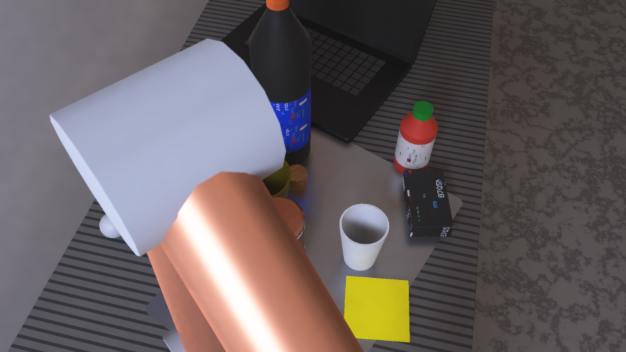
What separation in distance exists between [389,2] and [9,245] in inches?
32.41

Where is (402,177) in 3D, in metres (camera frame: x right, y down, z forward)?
(0.148, 0.002, 0.913)

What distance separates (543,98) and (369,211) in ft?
5.659

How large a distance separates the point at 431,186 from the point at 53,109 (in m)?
0.703

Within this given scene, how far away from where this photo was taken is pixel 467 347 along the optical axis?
75.3cm

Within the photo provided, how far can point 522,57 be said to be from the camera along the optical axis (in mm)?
2391

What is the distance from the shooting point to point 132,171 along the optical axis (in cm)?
21.3

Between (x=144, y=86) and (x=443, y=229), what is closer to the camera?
(x=144, y=86)

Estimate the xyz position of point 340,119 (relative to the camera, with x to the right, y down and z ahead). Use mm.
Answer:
(49, -100, 986)

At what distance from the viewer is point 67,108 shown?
228 millimetres

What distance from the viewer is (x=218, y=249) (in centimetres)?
23.1

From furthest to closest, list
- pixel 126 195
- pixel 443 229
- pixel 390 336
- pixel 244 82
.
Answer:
pixel 443 229 > pixel 390 336 > pixel 244 82 > pixel 126 195

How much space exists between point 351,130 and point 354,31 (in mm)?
253

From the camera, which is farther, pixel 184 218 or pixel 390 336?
pixel 390 336

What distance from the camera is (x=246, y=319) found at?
0.233 meters

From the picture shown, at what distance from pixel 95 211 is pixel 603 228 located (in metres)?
1.664

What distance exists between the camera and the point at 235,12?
3.903ft

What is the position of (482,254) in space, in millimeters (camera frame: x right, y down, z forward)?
(555, 257, 1810)

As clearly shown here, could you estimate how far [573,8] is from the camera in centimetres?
259.9

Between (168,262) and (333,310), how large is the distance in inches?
4.48

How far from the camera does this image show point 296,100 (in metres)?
0.815

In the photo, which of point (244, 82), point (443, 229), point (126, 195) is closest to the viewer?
point (126, 195)
